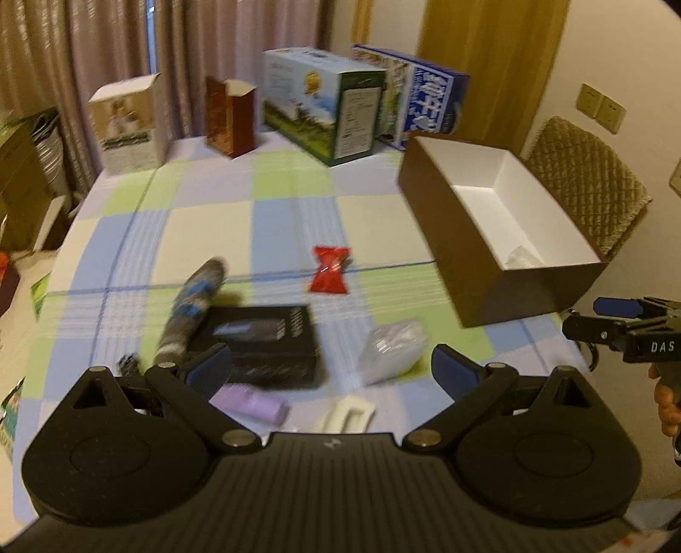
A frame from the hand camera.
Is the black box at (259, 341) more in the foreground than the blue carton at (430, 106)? yep
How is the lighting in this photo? The scene is evenly lit and bright enough to see the tabletop clearly.
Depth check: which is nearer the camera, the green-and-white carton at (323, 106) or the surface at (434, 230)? the surface at (434, 230)
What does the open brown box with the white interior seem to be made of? Cardboard or paperboard
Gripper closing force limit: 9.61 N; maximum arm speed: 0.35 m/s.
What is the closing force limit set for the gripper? The gripper's closing force limit is 9.61 N.
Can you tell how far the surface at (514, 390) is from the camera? about 0.080 metres
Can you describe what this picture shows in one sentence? A black two-jawed gripper faces a table covered with a checked cloth, which holds an open box, several cartons and an assortment of small items.
